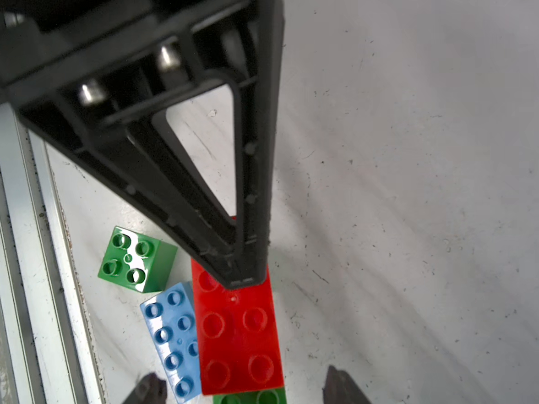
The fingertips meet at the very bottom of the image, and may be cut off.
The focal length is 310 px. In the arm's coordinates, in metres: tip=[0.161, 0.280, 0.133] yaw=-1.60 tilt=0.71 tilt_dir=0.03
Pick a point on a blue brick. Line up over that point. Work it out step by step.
Blue brick: pixel (168, 312)
Where the gripper would land: (247, 375)
Gap right in the image ≈ -0.054 m
Gap up in the image ≈ 0.018 m
Image right, in the arm's axes = (cos(yaw), sin(yaw)) = (cos(-1.60), sin(-1.60)) = (-0.029, -1.000)
Image up, in the arm's axes = (-sin(yaw), cos(yaw)) = (1.000, -0.029)
Move = gap right × image right + gap up × image up = -0.054 × (-0.029, -1.000) + 0.018 × (1.000, -0.029) = (0.020, 0.053) m
Target = tip + move = (0.161, 0.280) + (0.020, 0.053) = (0.181, 0.333) m
Length of the move = √(0.020² + 0.053²) = 0.057 m
Lined up already (within 0.02 m)? 0.057 ≥ 0.02, so no
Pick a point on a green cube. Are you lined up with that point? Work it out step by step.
Green cube: pixel (138, 260)
Where the gripper would land: (247, 375)
Gap right in the image ≈ -0.069 m
Gap up in the image ≈ 0.047 m
Image right, in the arm's axes = (cos(yaw), sin(yaw)) = (cos(-1.60), sin(-1.60)) = (-0.029, -1.000)
Image up, in the arm's axes = (-sin(yaw), cos(yaw)) = (1.000, -0.029)
Move = gap right × image right + gap up × image up = -0.069 × (-0.029, -1.000) + 0.047 × (1.000, -0.029) = (0.049, 0.068) m
Target = tip + move = (0.161, 0.280) + (0.049, 0.068) = (0.210, 0.348) m
Length of the move = √(0.049² + 0.068²) = 0.084 m
Lined up (within 0.02 m)? 0.084 ≥ 0.02, so no
